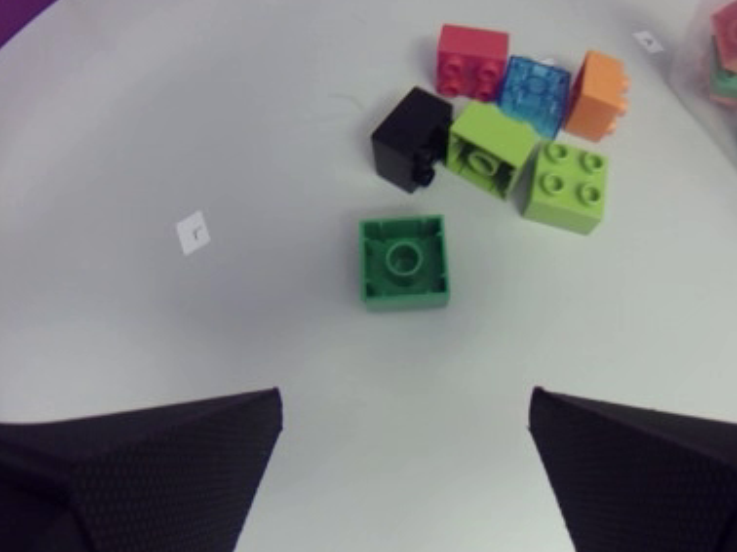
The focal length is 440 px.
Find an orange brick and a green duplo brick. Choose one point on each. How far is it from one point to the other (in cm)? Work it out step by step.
Orange brick: pixel (599, 104), depth ~ 17.2 cm
Green duplo brick: pixel (492, 143), depth ~ 16.3 cm
Gap across the image ~ 5.8 cm
Depth gap = 17.2 - 16.3 = 0.9 cm
Distance = sqrt(gap across the image**2 + depth gap**2) = sqrt(5.8**2 + 0.9**2) = 5.9 cm
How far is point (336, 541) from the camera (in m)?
0.155
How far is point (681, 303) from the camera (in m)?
0.177
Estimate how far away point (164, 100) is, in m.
0.214
